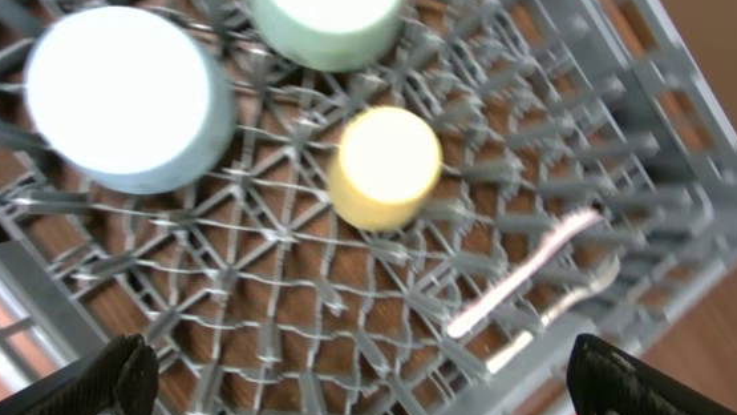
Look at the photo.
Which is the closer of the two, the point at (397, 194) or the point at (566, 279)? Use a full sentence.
Of the point at (397, 194) and the point at (566, 279), the one in front from the camera's view is the point at (397, 194).
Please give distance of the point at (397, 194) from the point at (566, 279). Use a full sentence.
The segment joining the point at (397, 194) and the point at (566, 279) has a length of 19.3 cm.
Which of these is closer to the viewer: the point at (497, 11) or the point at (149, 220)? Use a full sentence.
Comparing the point at (497, 11) and the point at (149, 220), the smaller distance from the camera belongs to the point at (149, 220).
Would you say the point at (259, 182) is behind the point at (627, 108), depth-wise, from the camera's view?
No
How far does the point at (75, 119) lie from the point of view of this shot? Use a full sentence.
The camera's distance to the point at (75, 119) comes out to 23.7 cm.
